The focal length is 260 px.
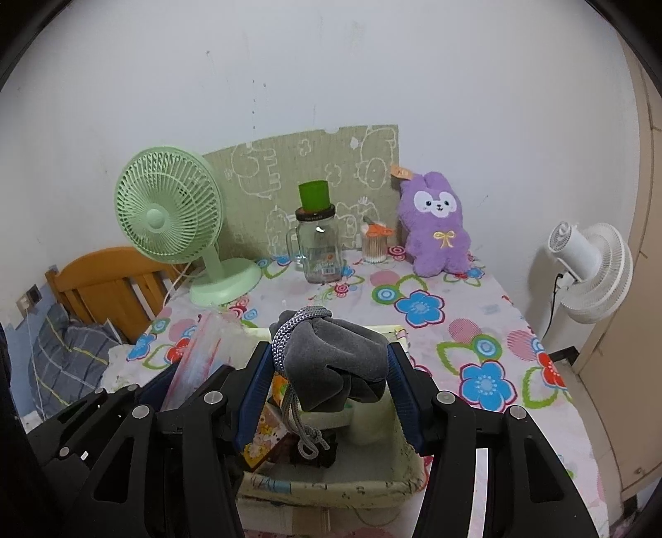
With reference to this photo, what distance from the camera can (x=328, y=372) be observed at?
0.302 ft

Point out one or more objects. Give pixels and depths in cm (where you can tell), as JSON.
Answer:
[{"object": "white fan", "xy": [588, 273]}, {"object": "striped bag", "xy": [203, 352]}, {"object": "floral cloth", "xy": [455, 331], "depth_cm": 33.6}, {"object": "grey velvet drawstring pouch", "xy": [335, 356], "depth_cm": 9.5}]

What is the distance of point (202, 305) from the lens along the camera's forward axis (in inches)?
18.84

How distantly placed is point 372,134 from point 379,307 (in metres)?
0.35

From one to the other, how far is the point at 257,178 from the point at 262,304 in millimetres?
282

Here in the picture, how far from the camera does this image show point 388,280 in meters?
0.47

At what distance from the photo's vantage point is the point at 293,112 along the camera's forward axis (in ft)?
1.44

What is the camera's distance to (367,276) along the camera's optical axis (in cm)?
49.0

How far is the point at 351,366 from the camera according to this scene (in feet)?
0.31

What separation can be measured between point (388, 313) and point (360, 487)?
0.981 feet

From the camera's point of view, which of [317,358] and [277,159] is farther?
[277,159]

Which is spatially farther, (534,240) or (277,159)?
(534,240)

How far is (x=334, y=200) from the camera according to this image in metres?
0.55

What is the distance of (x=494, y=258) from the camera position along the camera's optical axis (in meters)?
0.60

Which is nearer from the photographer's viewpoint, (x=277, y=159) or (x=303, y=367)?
(x=303, y=367)

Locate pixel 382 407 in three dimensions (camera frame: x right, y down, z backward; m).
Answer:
(0.044, 0.102, -0.189)

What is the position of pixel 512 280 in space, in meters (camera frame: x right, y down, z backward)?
(0.561, -0.010, -0.634)

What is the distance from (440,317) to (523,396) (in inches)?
7.14
